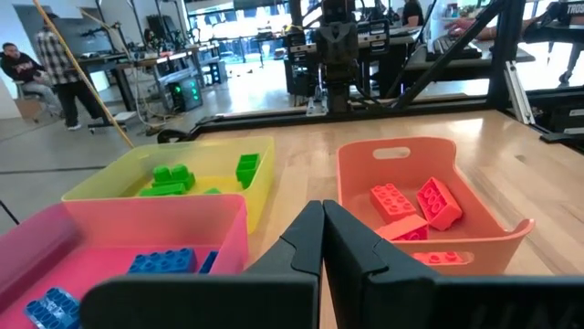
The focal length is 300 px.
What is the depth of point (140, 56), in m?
4.473
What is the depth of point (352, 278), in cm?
6.7
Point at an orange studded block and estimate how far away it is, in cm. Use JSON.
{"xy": [439, 205], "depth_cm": 32.5}
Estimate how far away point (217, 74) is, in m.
5.513
